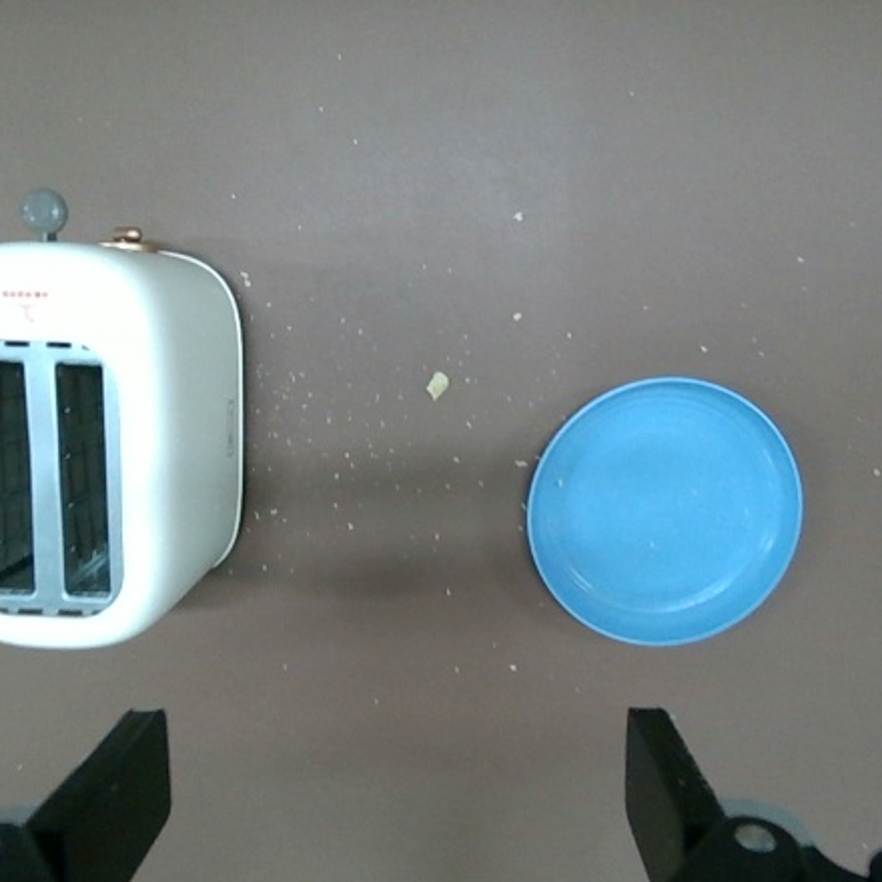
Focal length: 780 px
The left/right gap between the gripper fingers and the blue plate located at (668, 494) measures 17.0 centimeters to the right.
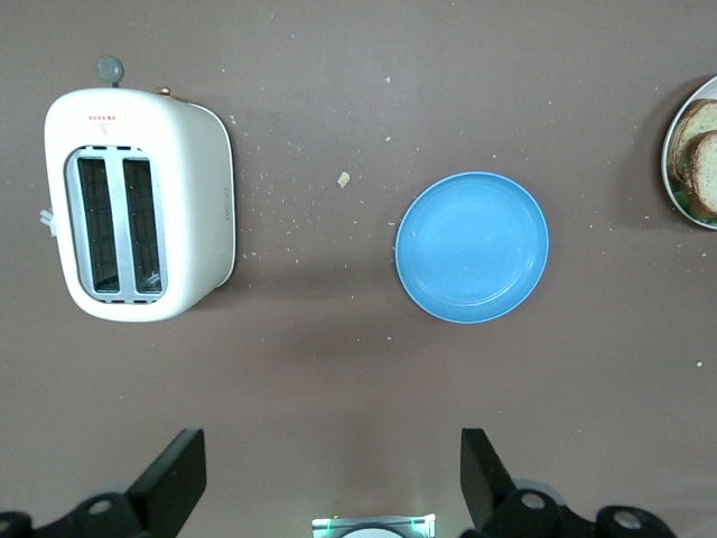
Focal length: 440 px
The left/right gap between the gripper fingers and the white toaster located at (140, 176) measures 20.8 centimeters to the left.
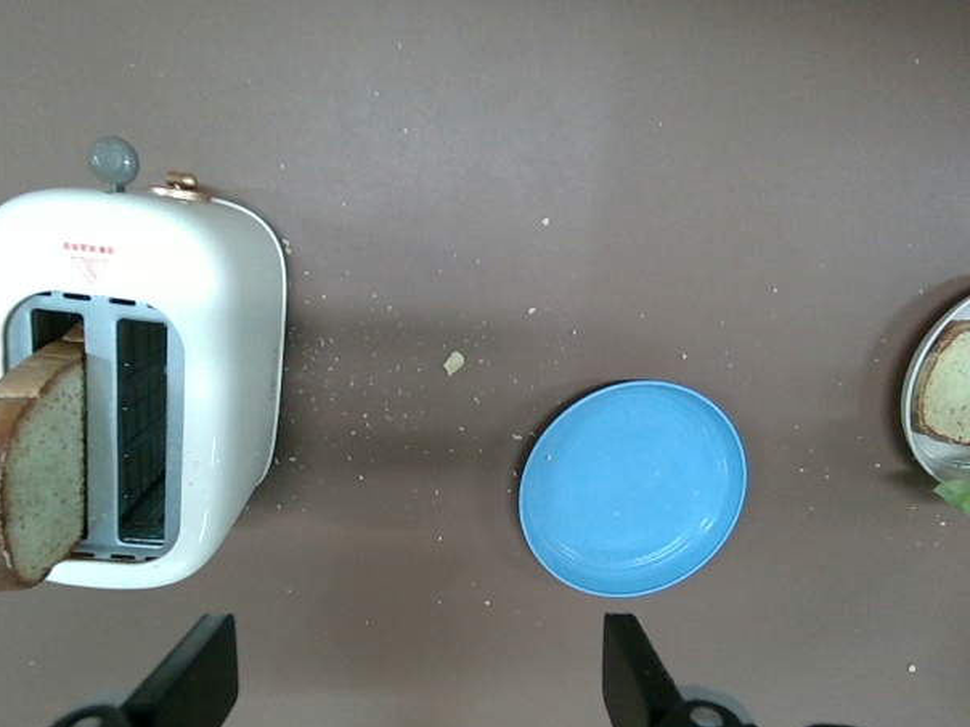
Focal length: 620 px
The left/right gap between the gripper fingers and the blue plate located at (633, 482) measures 15.9 centimeters to the right.
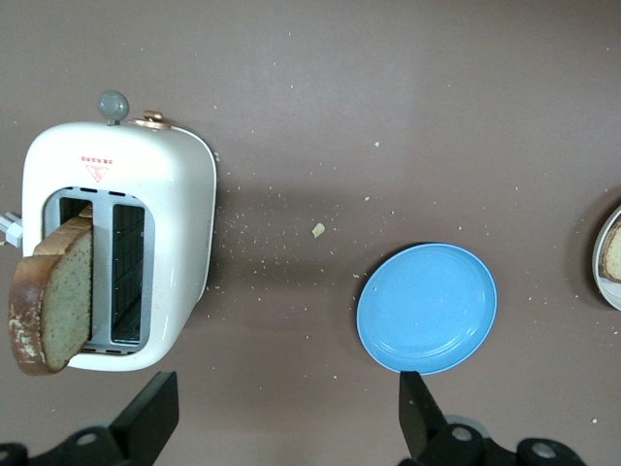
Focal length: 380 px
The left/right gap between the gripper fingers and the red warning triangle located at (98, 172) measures 16.0 centimeters to the left.
